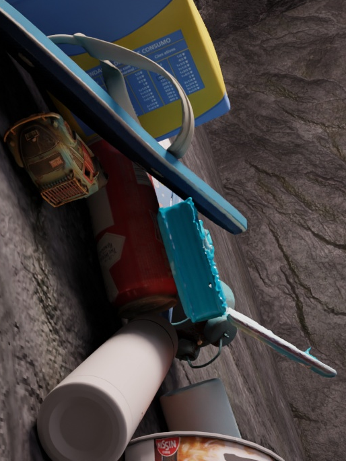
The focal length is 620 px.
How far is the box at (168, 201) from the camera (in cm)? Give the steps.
Edges: (156, 178), (172, 321)
Actual size ≈ 15.9 cm
Size in pixels = sqrt((172 - 156)^2 + (321 - 178)^2) = 144 px
Distance from the camera = focal length * actual size / size in pixels = 620 * 15.9 / 144 = 68.5 cm
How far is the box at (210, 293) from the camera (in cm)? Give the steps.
Edges: (178, 202), (326, 377)
Actual size ≈ 20.6 cm
Size in pixels = sqrt((326 - 178)^2 + (377 - 202)^2) = 229 px
Distance from the camera = focal length * actual size / size in pixels = 620 * 20.6 / 229 = 55.8 cm
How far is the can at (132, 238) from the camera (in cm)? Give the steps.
Edges: (98, 137), (135, 316)
Actual size ≈ 17.0 cm
Size in pixels = sqrt((135 - 98)^2 + (316 - 137)^2) = 183 px
Distance from the camera = focal length * actual size / size in pixels = 620 * 17.0 / 183 = 57.6 cm
